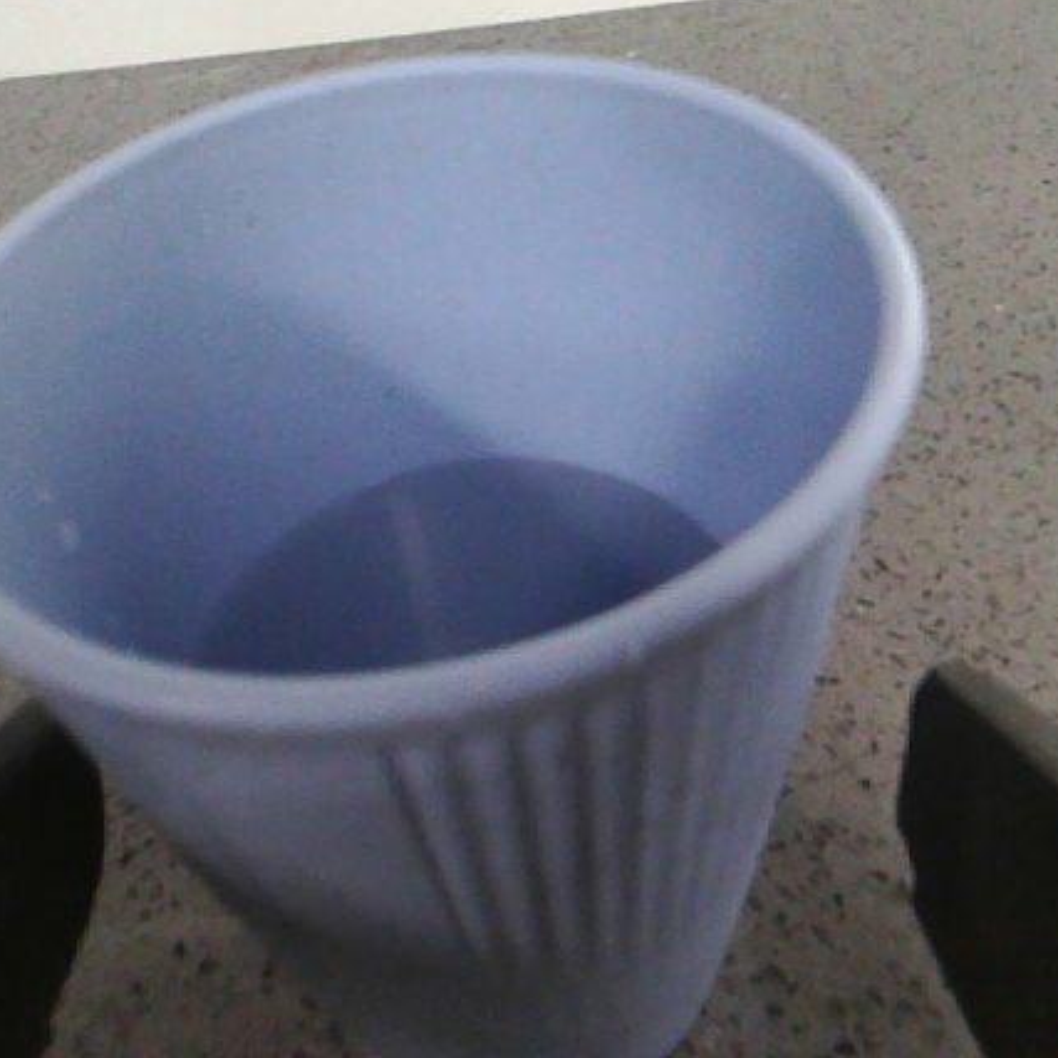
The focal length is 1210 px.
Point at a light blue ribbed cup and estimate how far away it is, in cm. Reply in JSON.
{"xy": [348, 278], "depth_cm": 13.7}
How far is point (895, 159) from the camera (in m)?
0.299
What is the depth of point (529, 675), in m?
0.068
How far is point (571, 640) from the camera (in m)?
0.069
